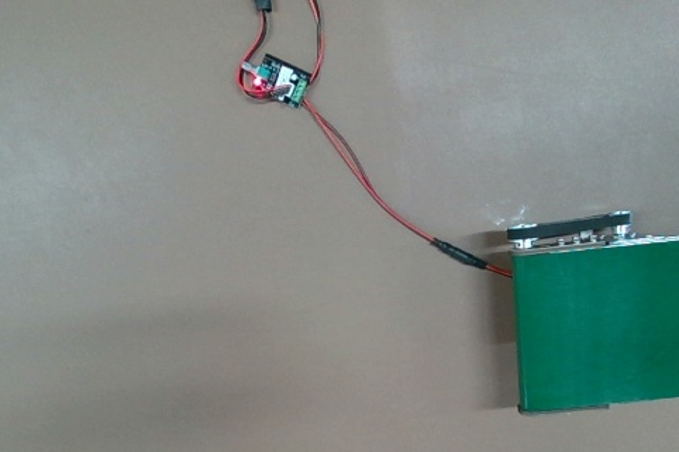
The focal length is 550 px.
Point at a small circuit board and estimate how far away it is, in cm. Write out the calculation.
Pixel: (278, 73)
Edge pixels: (257, 70), (305, 91)
Size in pixels = sqrt((305 - 257)^2 + (91 - 70)^2) = 52 px
Actual size ≈ 5.0 cm
Distance from the camera = focal length * actual size / size in pixels = 550 * 5.0 / 52 = 52.9 cm
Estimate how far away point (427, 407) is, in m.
0.591
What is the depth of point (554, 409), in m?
0.512
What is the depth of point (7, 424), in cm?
61.3
